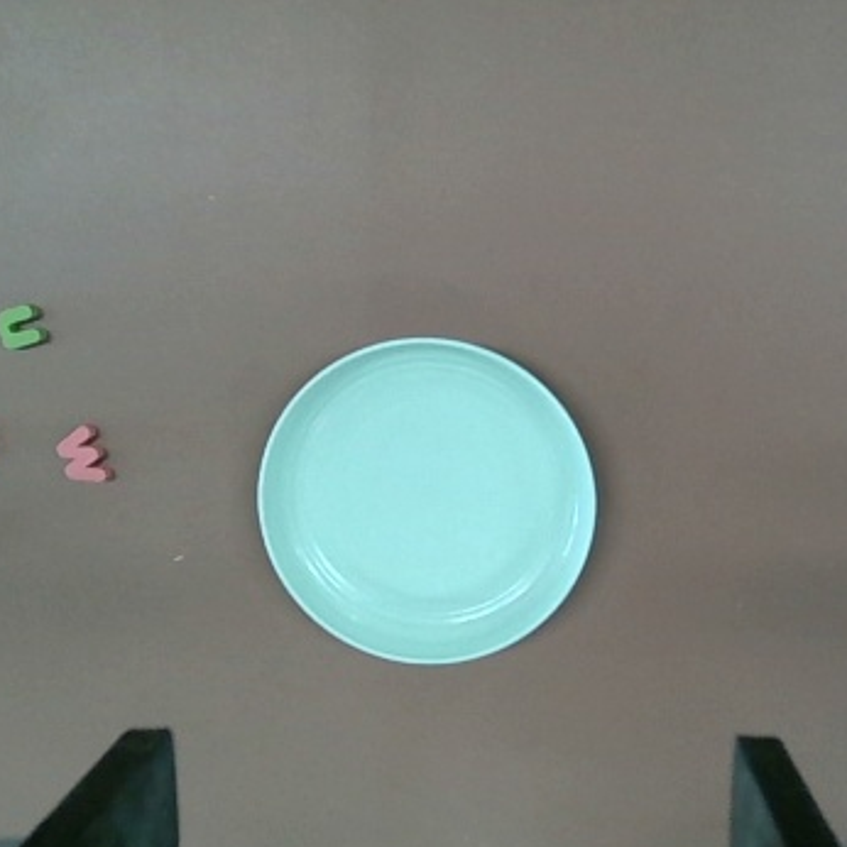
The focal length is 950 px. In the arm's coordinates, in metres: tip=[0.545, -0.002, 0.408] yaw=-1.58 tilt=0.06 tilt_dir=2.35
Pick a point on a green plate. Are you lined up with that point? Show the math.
Green plate: at (427, 500)
Where the gripper would land: (527, 407)
Error right in the picture ≈ -0.062 m
Error up in the picture ≈ -0.059 m
Picture right, in the arm's axes = (cos(yaw), sin(yaw)) = (cos(-1.58), sin(-1.58)) = (-0.009, -1.000)
Picture up, in the arm's axes = (-sin(yaw), cos(yaw)) = (1.000, -0.009)
Move = error right × picture right + error up × picture up = -0.062 × (-0.009, -1.000) + (-0.059) × (1.000, -0.009) = (-0.058, 0.063) m
Target = tip + move = (0.545, -0.002) + (-0.058, 0.063) = (0.487, 0.061) m
Length of the move = √((-0.058)² + 0.063²) = 0.086 m
Lined up (within 0.02 m)? 0.086 ≥ 0.02, so no
